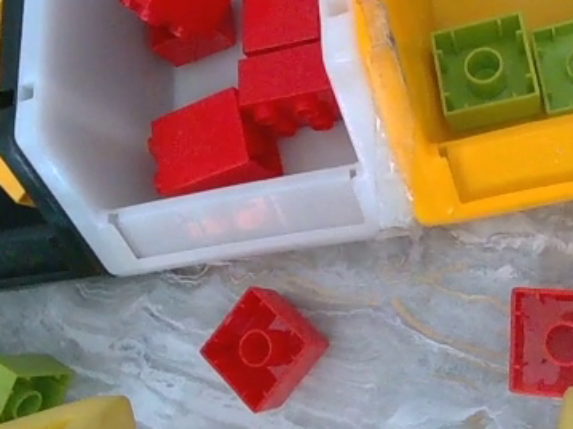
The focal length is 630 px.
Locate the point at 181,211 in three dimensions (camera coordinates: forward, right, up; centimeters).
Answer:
(22.3, -3.6, 0.1)

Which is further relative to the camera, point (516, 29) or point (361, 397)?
point (361, 397)

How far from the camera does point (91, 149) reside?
0.23 metres

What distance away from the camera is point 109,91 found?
245mm

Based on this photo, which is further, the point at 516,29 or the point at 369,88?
the point at 516,29

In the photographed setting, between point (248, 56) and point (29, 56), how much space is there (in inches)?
2.99

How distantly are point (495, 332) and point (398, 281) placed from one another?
0.04 m

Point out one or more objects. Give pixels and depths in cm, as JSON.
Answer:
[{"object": "square-set red brick", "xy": [564, 340], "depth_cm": 18.2}, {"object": "corner-on red brick", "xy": [262, 346], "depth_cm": 22.8}, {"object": "white bin", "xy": [237, 222], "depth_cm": 21.8}]

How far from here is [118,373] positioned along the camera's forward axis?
0.28 meters

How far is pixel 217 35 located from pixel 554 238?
0.16 m

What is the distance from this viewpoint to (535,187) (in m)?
0.18

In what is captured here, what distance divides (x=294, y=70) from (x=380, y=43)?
2.63 inches

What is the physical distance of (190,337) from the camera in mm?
263

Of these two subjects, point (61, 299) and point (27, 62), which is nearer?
point (27, 62)

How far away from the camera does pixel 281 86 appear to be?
0.742 ft

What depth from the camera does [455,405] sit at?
21.3cm

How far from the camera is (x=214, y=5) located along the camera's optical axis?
0.796ft

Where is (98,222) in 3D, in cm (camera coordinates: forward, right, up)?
(23.1, -6.7, -0.3)
